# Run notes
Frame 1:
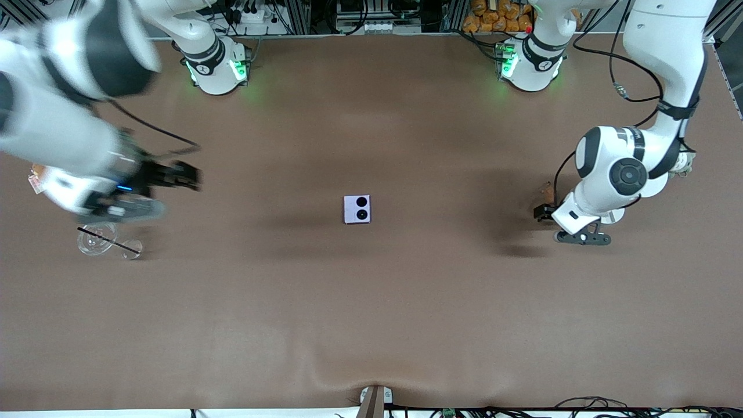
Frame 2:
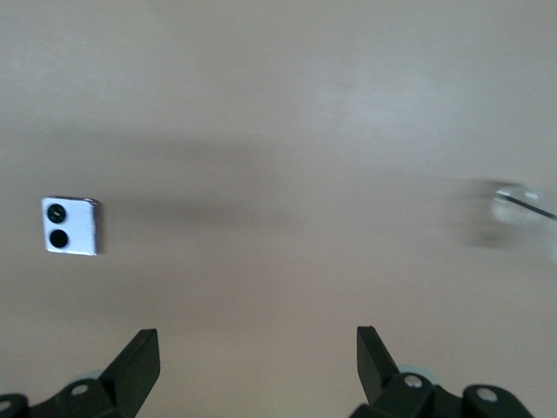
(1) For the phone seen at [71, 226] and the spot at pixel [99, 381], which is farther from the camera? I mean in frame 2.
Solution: phone seen at [71, 226]
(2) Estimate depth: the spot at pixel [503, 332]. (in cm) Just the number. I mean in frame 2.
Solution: 54.3
